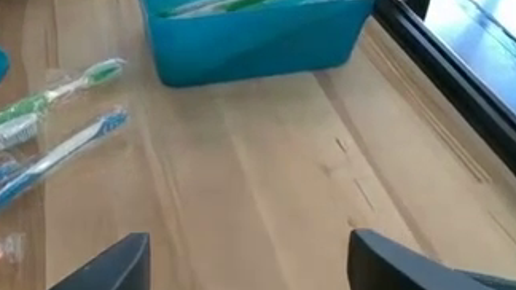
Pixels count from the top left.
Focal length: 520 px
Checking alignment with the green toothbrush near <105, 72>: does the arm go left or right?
left
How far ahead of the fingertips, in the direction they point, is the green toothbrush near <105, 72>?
330mm
